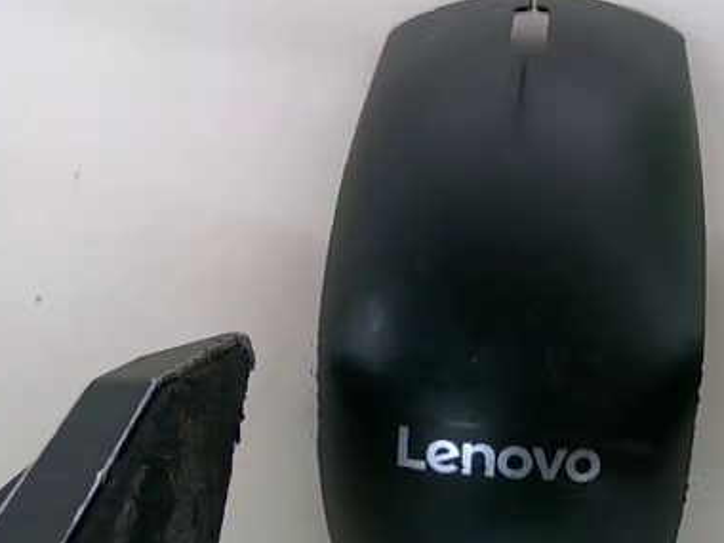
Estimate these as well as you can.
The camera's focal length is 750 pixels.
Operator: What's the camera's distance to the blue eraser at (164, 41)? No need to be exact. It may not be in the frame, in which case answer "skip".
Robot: skip
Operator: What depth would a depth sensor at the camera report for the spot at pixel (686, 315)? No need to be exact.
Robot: Roughly 0.09 m from the viewpoint.
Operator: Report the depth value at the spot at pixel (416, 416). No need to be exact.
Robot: 0.09 m from the camera.
